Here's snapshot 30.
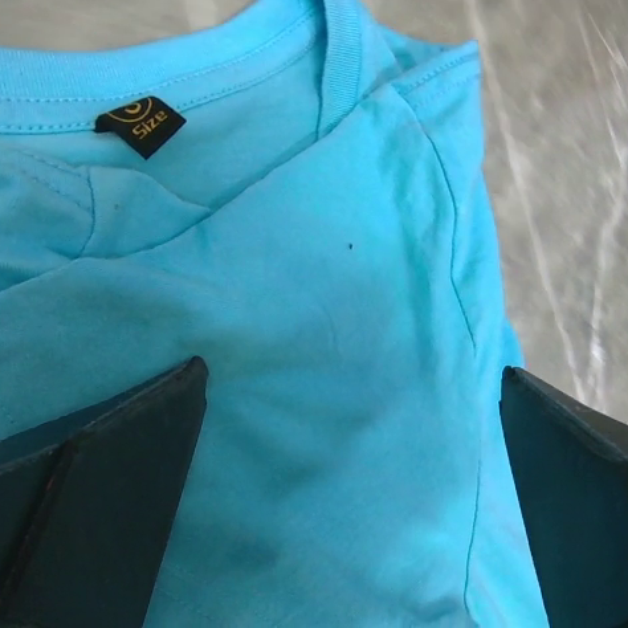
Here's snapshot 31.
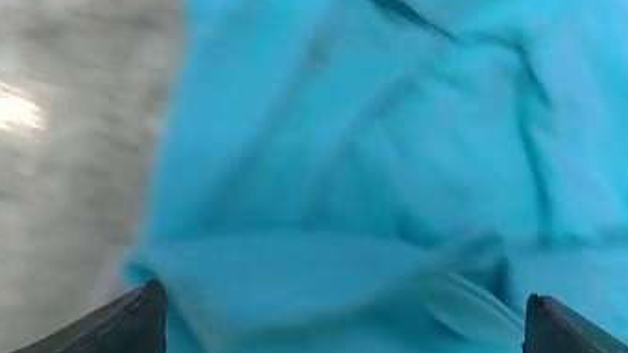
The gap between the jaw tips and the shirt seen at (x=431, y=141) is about 4.6 inches.
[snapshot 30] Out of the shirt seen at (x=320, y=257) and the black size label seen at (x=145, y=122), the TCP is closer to the shirt.
